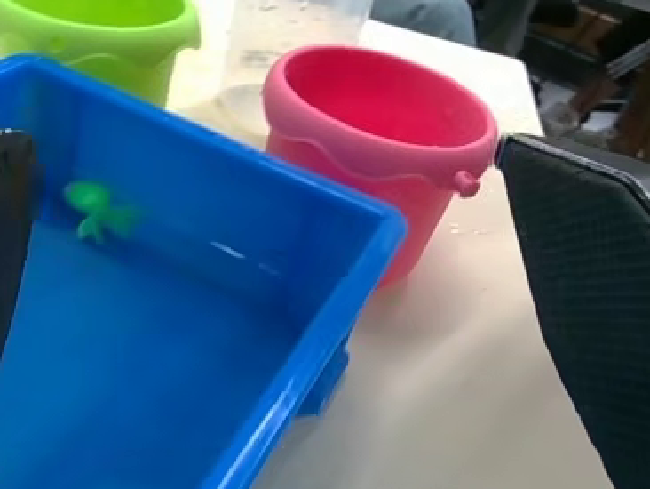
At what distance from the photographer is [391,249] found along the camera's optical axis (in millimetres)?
247

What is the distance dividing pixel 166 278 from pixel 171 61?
0.116 m

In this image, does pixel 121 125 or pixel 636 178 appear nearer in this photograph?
pixel 636 178

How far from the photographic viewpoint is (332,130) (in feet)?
0.953

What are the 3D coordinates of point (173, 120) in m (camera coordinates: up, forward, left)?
(0.052, 0.285, 0.063)

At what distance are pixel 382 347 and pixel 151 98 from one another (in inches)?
6.56

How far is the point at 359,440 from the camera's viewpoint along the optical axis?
10.62 inches

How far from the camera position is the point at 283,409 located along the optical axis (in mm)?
183

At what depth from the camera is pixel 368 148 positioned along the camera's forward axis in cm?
28.9

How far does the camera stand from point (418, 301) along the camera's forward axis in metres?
0.352

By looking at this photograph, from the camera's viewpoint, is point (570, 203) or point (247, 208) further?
point (247, 208)

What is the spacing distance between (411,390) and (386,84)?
16.2cm

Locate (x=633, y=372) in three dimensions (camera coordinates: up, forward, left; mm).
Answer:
(-13, 75, -31)

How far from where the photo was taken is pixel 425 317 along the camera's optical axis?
345 millimetres

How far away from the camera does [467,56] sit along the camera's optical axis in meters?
0.702

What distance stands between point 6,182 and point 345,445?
208 mm

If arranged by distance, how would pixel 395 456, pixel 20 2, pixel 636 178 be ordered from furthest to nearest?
pixel 20 2
pixel 395 456
pixel 636 178

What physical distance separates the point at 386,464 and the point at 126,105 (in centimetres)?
17.4

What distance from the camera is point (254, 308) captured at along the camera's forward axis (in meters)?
0.300

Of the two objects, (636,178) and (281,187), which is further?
(281,187)

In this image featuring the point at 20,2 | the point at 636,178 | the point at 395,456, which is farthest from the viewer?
the point at 20,2

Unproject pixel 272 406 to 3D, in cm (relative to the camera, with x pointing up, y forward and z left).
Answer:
(-4.1, 18.3, 1.4)
